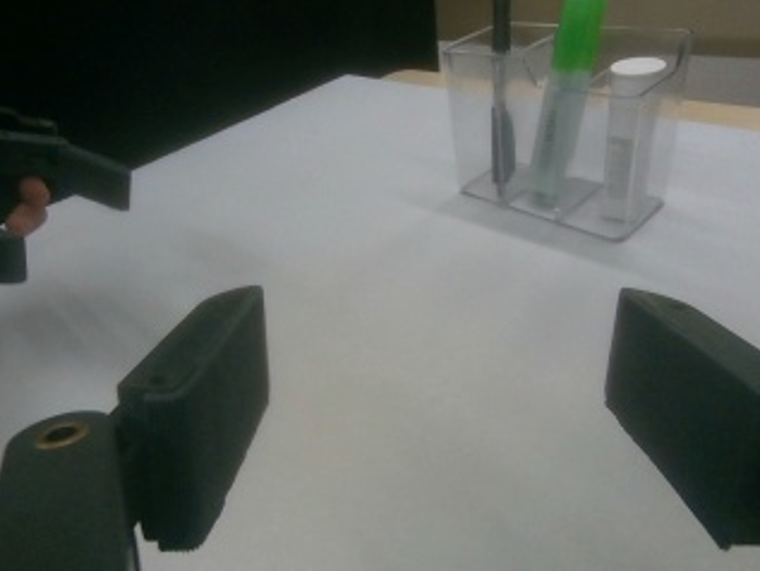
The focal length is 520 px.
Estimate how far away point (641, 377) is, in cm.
8.9
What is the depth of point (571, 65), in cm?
30.7
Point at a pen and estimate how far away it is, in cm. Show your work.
Position in the image: (576, 41)
Edges: (546, 96), (584, 103)
Size in pixels = √((584 - 546)² + (103 - 96)²) = 39 px
Physical size ≈ 2.1 cm
Distance from the camera = focal length × physical size / size in pixels = 520 × 2.1 / 39 = 28.0 cm
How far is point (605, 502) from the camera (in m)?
0.187
